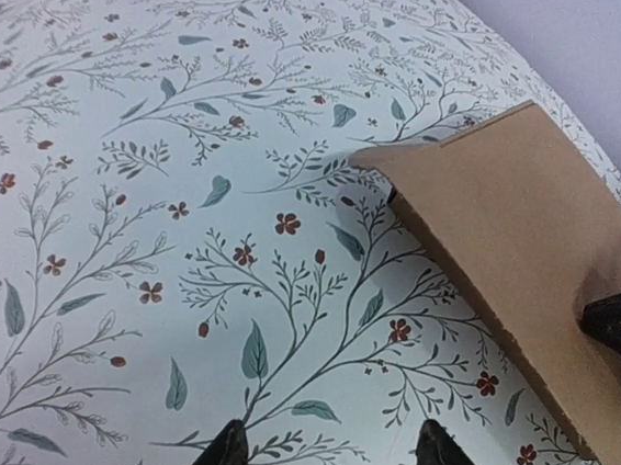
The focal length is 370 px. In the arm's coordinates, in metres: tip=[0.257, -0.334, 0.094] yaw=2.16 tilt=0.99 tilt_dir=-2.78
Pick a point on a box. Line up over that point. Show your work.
Box: at (503, 200)
Where the gripper would land: (273, 438)
Gap right in the picture ~ 0.124 m
Gap up in the picture ~ 0.134 m
Picture right, in the arm's axes = (cos(yaw), sin(yaw)) = (cos(2.16), sin(2.16)) = (-0.556, 0.831)
Picture up, in the arm's axes = (-sin(yaw), cos(yaw)) = (-0.831, -0.556)
Move = gap right * picture right + gap up * picture up = 0.124 * (-0.556, 0.831) + 0.134 * (-0.831, -0.556) = (-0.180, 0.029) m
Target = tip + move = (0.257, -0.334) + (-0.180, 0.029) = (0.077, -0.305) m
Distance to move = sqrt((-0.180)**2 + 0.029**2) = 0.182 m
Already lined up (within 0.02 m)? 0.182 >= 0.02, so no
